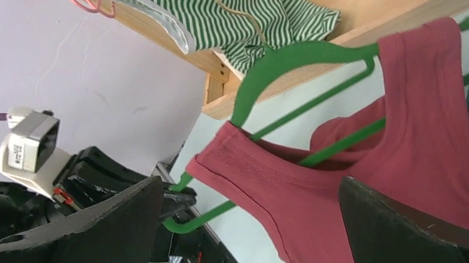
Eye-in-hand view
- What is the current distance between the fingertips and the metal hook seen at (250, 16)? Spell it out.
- forty-one centimetres
